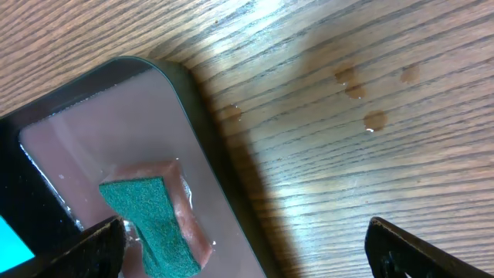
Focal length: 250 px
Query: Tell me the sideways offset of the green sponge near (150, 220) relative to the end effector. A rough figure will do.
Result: left 0.07 metres
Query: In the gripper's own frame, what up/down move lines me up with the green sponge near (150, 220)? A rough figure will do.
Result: down 0.06 metres
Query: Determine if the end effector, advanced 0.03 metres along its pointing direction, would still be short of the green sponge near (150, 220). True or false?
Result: true
